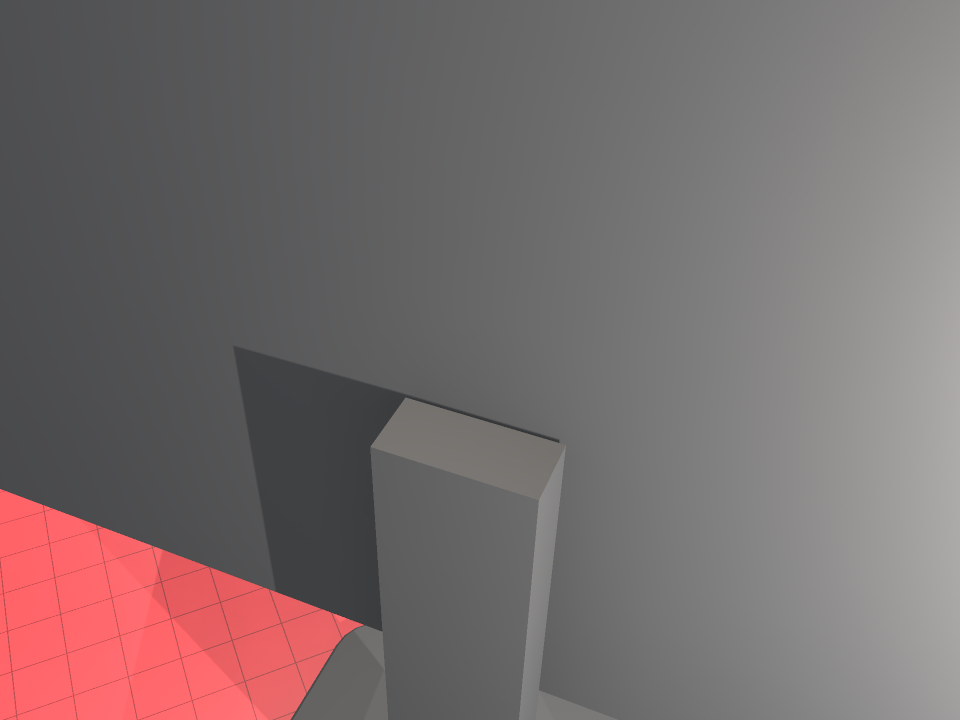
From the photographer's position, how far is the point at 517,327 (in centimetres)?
28.5

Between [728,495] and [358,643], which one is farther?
[358,643]

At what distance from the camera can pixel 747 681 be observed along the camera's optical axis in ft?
1.114

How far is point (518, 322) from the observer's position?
0.284 meters

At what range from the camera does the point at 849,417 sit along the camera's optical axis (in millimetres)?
259

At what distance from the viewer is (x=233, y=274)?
1.044 ft

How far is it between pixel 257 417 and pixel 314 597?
0.100 metres

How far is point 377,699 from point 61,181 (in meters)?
0.332

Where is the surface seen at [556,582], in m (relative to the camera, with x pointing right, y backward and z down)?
(0.027, -0.348, 0.079)

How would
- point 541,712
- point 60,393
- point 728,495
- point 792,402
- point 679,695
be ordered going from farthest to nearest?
point 541,712 > point 60,393 > point 679,695 > point 728,495 > point 792,402

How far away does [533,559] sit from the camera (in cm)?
30.3

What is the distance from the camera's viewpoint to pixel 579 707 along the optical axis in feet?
1.747

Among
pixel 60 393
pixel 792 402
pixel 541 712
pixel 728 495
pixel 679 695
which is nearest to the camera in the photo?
pixel 792 402

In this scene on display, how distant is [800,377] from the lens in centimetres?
25.8

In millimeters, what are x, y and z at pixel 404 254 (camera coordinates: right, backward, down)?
(-22, -285, -31)

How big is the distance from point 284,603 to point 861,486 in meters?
0.407

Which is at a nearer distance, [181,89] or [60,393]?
[181,89]

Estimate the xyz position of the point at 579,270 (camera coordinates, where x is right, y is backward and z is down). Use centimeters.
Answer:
(2.7, -26.5, -2.4)

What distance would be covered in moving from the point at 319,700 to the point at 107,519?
0.164 m

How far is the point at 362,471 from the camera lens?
0.353m

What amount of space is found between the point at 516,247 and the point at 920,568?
148 mm

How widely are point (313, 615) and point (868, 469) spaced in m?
0.399
